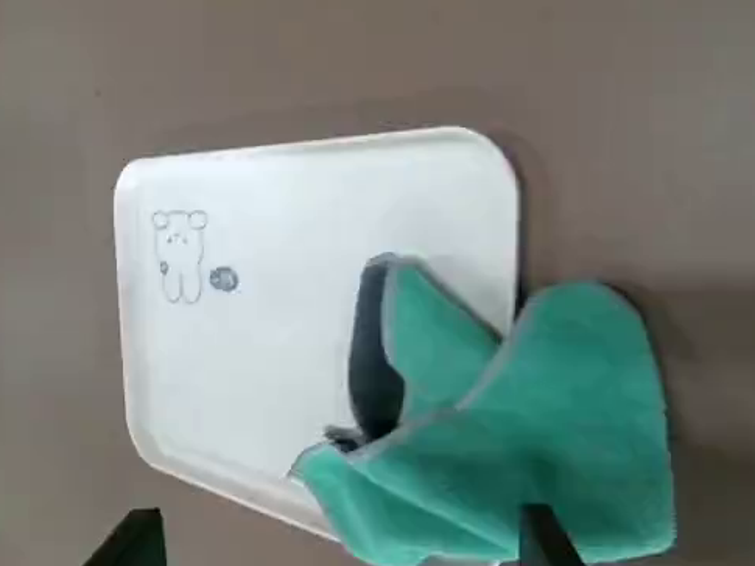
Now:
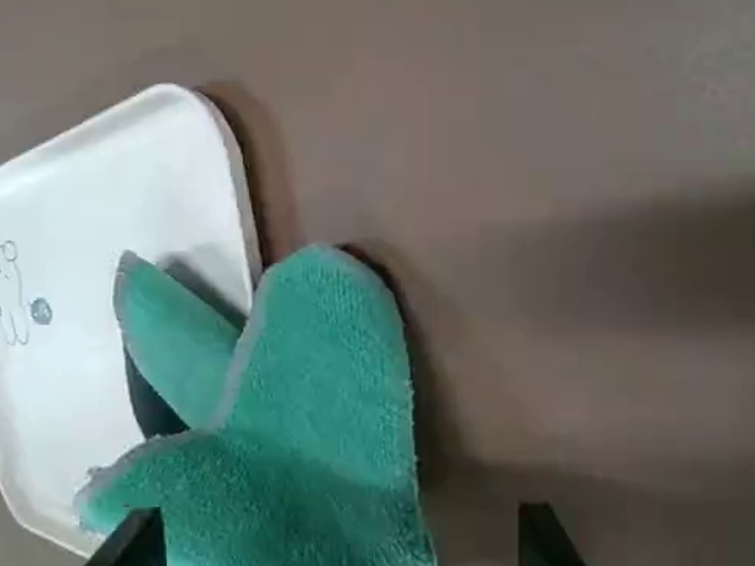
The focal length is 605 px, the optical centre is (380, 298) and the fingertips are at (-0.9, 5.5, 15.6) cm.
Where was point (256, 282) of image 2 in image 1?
[520, 299]
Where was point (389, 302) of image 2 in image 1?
[645, 335]
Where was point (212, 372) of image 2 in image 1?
[468, 365]
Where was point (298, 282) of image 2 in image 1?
[575, 308]
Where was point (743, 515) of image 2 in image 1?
out of view
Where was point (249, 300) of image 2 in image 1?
[509, 312]
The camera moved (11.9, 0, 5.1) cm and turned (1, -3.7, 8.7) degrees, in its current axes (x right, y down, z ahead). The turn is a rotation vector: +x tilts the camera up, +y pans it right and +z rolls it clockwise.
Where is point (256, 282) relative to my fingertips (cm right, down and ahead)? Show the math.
Same point in image 1: (520, 299)
Lens distortion: small
With the camera's turn undone = (520, 299) rotated by (-1, 3.7, -8.7) degrees = (561, 285)
Shift in x = 561 - 256 = 305 px
Pixels from centre = 561 - 380 = 181 px
Depth = (focal length * move right - pixels from centre * move ahead) / shift = (605 * 11.9 - 181 * 5.1) / 305 = (7199.5 - 923.1) / 305 = 6276.4 / 305 = 20.6 cm
Right of the camera = (x - centre x) * depth / focal length = (256 - 380) * 20.6 / 605 = -4.2 cm
Down from the camera = (y - centre y) * depth / focal length = (282 - 298) * 20.6 / 605 = -0.5 cm
Offset = (right, down, depth) - fingertips = (-4.2, -0.5, 20.6) - (-0.9, 5.5, 15.6) = (-3.3, -6.0, 5.0) cm
Between the fingers? no
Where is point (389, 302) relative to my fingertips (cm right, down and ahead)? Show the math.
Same point in image 1: (645, 335)
Lens distortion: small
With the camera's turn undone = (645, 335) rotated by (-1, 3.7, -8.7) degrees = (697, 302)
Shift in x = 697 - 389 = 308 px
Pixels from centre = 697 - 380 = 317 px
Depth = (focal length * move right - pixels from centre * move ahead) / shift = (605 * 11.9 - 317 * 5.1) / 308 = (7199.5 - 1616.7) / 308 = 5582.8 / 308 = 18.1 cm
Right of the camera = (x - centre x) * depth / focal length = (389 - 380) * 18.1 / 605 = 0.3 cm
Down from the camera = (y - centre y) * depth / focal length = (302 - 298) * 18.1 / 605 = 0.1 cm
Offset = (right, down, depth) - fingertips = (0.3, 0.1, 18.1) - (-0.9, 5.5, 15.6) = (1.2, -5.4, 2.5) cm
Between the fingers? no
